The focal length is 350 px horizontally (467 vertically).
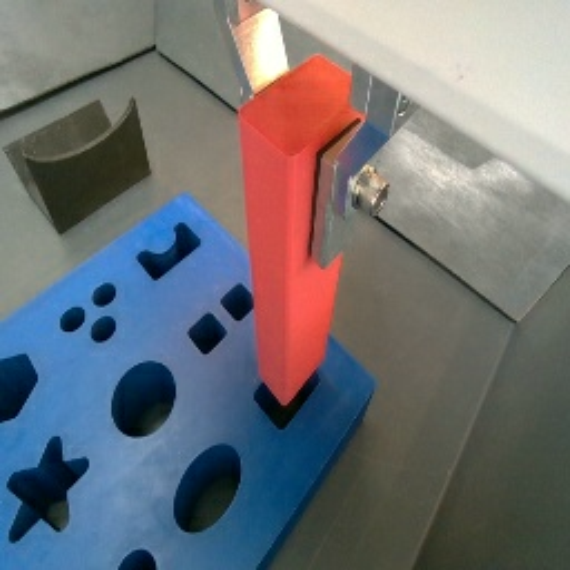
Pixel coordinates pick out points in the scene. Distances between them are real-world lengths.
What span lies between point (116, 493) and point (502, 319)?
0.355 meters

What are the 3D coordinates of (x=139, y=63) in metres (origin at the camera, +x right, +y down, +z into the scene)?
(-0.235, -0.284, 0.583)

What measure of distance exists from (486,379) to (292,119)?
0.944ft

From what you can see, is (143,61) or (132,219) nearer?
(132,219)

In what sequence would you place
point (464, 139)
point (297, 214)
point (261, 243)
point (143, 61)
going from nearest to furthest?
point (297, 214), point (261, 243), point (464, 139), point (143, 61)

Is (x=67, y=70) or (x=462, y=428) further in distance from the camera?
(x=67, y=70)

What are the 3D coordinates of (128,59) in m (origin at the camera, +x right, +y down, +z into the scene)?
(-0.255, -0.291, 0.586)

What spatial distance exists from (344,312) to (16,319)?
0.277 meters

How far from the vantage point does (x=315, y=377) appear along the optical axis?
10.20 inches

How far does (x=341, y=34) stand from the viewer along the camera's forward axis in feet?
0.249

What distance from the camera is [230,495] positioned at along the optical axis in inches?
10.02

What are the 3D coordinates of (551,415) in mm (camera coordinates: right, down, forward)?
(172, 60, 217)

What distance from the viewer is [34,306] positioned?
0.272 metres

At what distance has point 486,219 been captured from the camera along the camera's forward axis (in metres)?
0.355

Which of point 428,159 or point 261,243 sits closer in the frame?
point 261,243

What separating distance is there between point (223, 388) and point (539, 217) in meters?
0.323

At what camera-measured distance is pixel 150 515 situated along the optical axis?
0.203m

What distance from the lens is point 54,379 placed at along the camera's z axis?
0.795 ft

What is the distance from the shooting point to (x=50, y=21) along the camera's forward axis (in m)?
0.497

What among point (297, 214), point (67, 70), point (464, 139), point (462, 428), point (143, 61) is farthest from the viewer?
point (143, 61)

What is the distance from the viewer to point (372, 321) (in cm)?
33.9

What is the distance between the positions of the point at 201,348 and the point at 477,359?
0.823 ft

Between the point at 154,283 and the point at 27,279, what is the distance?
0.163 metres
